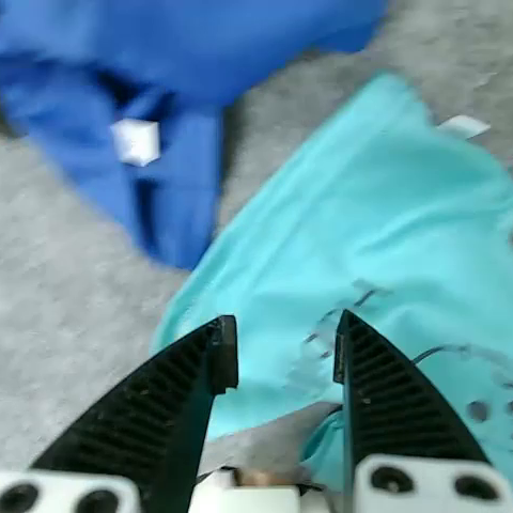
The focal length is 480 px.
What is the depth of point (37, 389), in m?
0.254
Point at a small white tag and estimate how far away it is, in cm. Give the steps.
Location: (136, 136)
Edge pixels: (114, 142), (159, 142)
Span in the image = 159 − 114 = 45 px
Physical span ≈ 1.8 cm
Depth = focal length × physical span / span in the image = 480 × 1.8 / 45 = 19.2 cm
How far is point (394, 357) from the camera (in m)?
0.107
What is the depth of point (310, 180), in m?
0.216
